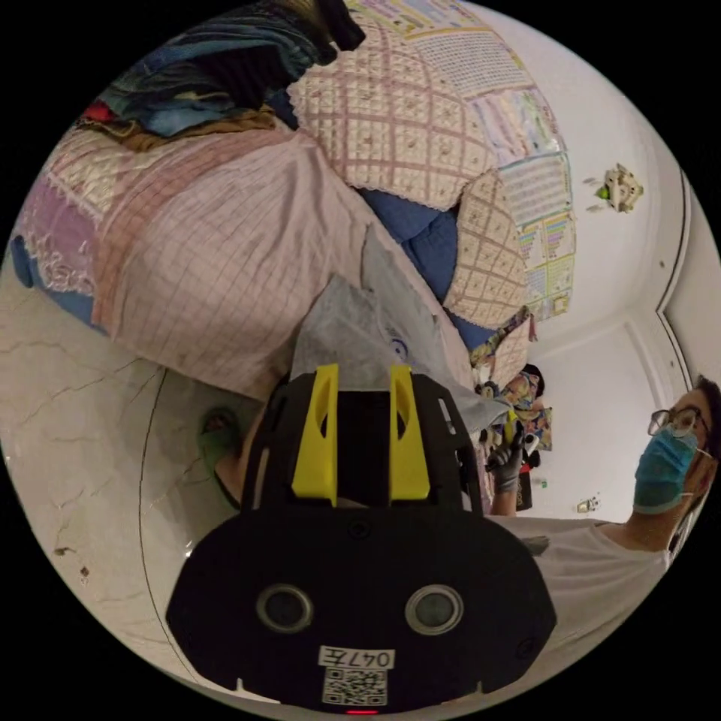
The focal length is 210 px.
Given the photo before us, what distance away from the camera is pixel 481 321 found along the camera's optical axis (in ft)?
4.556

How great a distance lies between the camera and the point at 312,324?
33.2 cm

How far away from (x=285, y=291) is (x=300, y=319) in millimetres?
50

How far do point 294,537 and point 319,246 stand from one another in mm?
422

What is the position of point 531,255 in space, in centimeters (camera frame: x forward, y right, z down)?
(142.1, 157.3, -102.6)

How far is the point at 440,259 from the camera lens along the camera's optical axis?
3.266ft

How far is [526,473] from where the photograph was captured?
2.302m

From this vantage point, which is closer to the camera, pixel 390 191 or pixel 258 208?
pixel 258 208

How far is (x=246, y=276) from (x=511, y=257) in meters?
1.505

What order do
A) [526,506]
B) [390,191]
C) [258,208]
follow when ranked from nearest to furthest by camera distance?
[258,208] → [390,191] → [526,506]

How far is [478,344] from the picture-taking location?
1658mm

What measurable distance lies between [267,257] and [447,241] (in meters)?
1.011

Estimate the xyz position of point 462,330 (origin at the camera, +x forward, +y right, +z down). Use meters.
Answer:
(1.482, 0.757, -0.267)

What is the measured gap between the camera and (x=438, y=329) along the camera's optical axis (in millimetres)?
965

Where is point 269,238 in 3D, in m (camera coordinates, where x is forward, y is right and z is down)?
(0.267, -0.141, -0.193)

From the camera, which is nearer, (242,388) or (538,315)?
(242,388)

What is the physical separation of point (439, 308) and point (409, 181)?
0.742 m

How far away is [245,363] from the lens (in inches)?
12.81

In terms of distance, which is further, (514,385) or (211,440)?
(514,385)

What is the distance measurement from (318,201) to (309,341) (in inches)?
13.94

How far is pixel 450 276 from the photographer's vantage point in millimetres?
1061

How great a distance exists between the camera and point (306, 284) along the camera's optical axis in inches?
12.68

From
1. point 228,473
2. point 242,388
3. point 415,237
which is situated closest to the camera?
point 242,388
